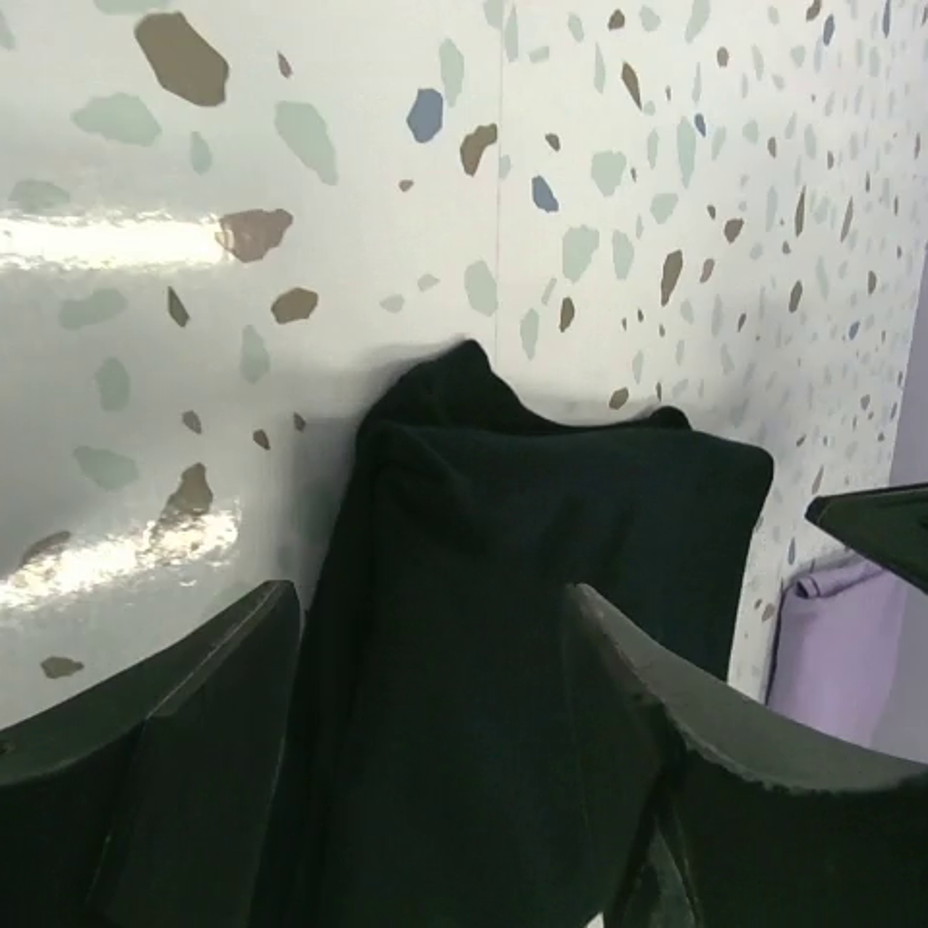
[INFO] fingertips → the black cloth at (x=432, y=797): 112 millimeters
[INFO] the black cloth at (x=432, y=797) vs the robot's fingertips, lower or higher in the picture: lower
